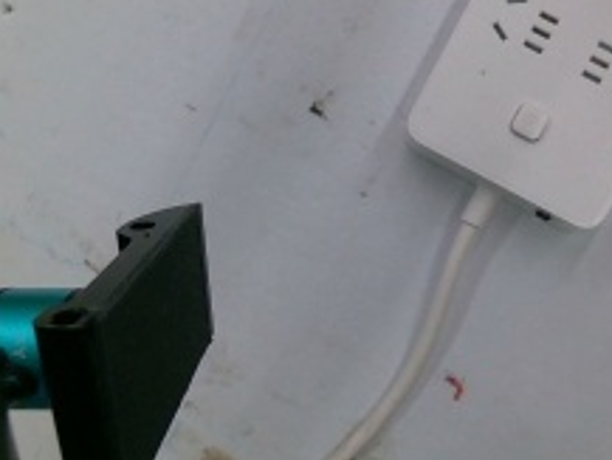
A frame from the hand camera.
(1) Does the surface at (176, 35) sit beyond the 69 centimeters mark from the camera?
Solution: no
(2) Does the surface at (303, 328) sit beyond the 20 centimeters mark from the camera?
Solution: yes
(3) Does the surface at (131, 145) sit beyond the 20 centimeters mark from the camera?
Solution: yes
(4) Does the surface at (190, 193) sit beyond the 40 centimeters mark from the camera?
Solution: no
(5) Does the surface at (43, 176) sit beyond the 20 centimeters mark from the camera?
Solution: yes
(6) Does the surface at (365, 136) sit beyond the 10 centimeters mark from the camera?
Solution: yes
